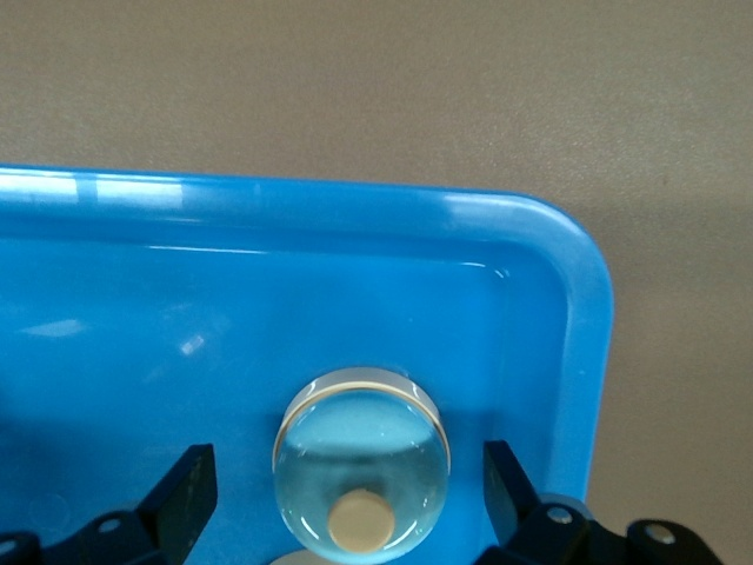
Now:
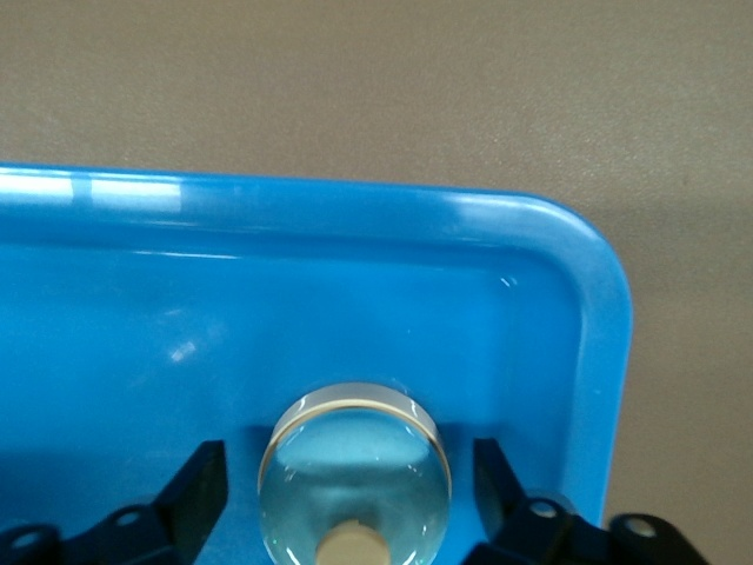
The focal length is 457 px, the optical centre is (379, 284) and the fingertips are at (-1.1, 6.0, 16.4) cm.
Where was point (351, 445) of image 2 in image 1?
[358, 423]
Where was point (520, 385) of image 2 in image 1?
[513, 370]
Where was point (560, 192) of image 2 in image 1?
[550, 191]
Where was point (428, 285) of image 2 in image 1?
[428, 277]
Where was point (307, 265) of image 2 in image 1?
[314, 259]
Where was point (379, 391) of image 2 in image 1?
[383, 374]
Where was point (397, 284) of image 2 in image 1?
[399, 276]
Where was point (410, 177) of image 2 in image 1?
[412, 178]
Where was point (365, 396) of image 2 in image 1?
[370, 378]
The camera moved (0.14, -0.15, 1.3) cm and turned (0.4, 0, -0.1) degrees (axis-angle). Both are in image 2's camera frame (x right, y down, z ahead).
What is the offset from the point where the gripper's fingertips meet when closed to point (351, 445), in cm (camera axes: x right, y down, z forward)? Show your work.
In image 1: (358, 423)
Lens distortion: small
Corrected for the turn = (358, 423) rotated by (-0.4, 0, 0.1) degrees = (358, 426)
Disparity in y = 426 - 445 = -19 px
Pixels from centre = 426 - 284 = 142 px
Depth = (focal length × move down - pixels from centre × move ahead) / disparity = (457 × (-0.15) - 142 × 1.3) / (-19) = (-68.55 - 184.6) / (-19) = -253.15 / (-19) = 13.3 cm
Right of the camera = (x - centre x) × depth / focal length = (351 - 379) × 13.3 / 457 = -0.8 cm
Down from the camera = (y - centre y) × depth / focal length = (445 - 284) × 13.3 / 457 = 4.7 cm
Offset = (right, down, depth) - fingertips = (-0.8, 4.7, 13.3) - (-1.1, 6.0, 16.4) = (0.3, -1.3, -3.1) cm
Would the fingertips close on that exact spot? maybe
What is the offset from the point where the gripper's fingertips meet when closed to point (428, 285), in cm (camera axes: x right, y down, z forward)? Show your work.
In image 1: (428, 277)
Lens distortion: small
Corrected for the turn = (428, 277) rotated by (-0.4, 0, 0.1) degrees = (428, 280)
Disparity in y = 280 - 285 = -5 px, too small to triangulate
Depth by eye ≈ 14.7 cm
Right of the camera = (x - centre x) × depth / focal length = (428 - 379) × 14.7 / 457 = 1.6 cm
Down from the camera = (y - centre y) × depth / focal length = (285 - 284) × 14.7 / 457 = 0.0 cm
Offset = (right, down, depth) - fingertips = (1.6, 0.0, 14.7) - (-1.1, 6.0, 16.4) = (2.7, -6.0, -1.7) cm
Would the fingertips close on that exact spot? no
